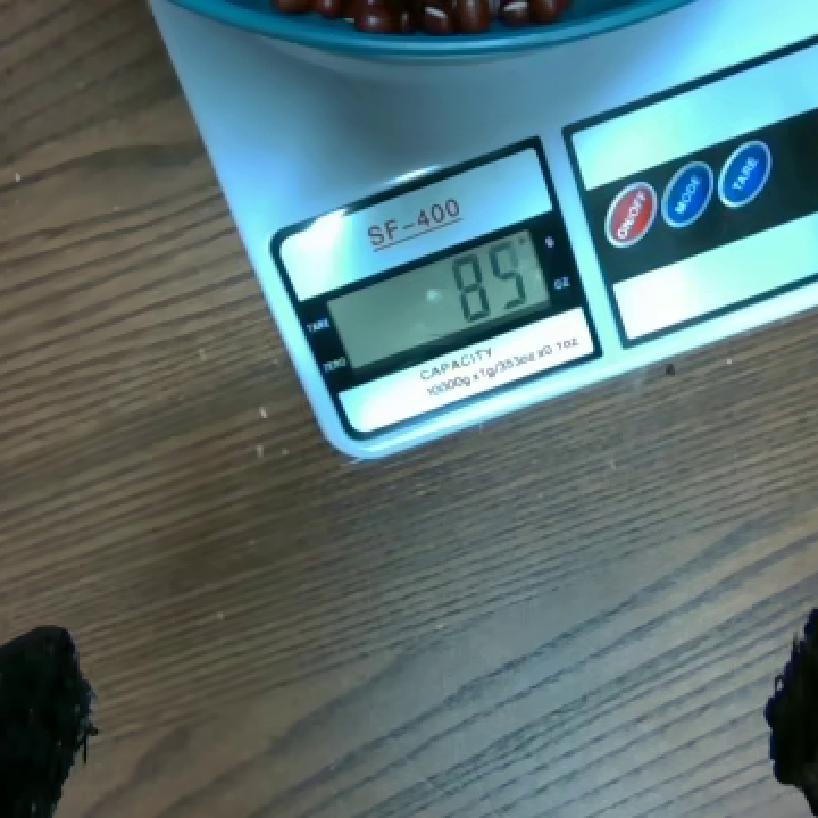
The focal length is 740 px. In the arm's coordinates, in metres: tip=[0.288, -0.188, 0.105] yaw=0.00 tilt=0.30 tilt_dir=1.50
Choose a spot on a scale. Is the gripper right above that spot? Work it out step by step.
Scale: pixel (530, 216)
Spot straight below the gripper: (433, 467)
Offset right in the image: about 0.022 m
Offset up in the image: about 0.067 m
Image right, in the arm's axes = (cos(yaw), sin(yaw)) = (cos(0.00), sin(0.00)) = (1.000, 0.000)
Image up, in the arm's axes = (-sin(yaw), cos(yaw)) = (0.000, 1.000)
Move = offset right * image right + offset up * image up = 0.022 * (1.000, 0.000) + 0.067 * (0.000, 1.000) = (0.022, 0.067) m
New position = tip + move = (0.288, -0.188) + (0.022, 0.067) = (0.310, -0.121) m
Distance to move = sqrt(0.022^2 + 0.067^2) = 0.071 m
Lined up (within 0.02 m)? 0.071 >= 0.02, so no
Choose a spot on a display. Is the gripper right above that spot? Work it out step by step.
Display: pixel (471, 291)
Spot straight below the gripper: (433, 467)
Offset right in the image: about 0.008 m
Offset up in the image: about 0.049 m
Image right, in the arm's axes = (cos(yaw), sin(yaw)) = (cos(0.00), sin(0.00)) = (1.000, 0.000)
Image up, in the arm's axes = (-sin(yaw), cos(yaw)) = (0.000, 1.000)
Move = offset right * image right + offset up * image up = 0.008 * (1.000, 0.000) + 0.049 * (0.000, 1.000) = (0.008, 0.049) m
New position = tip + move = (0.288, -0.188) + (0.008, 0.049) = (0.296, -0.139) m
Distance to move = sqrt(0.008^2 + 0.049^2) = 0.050 m
Lined up (within 0.02 m)? 0.050 >= 0.02, so no
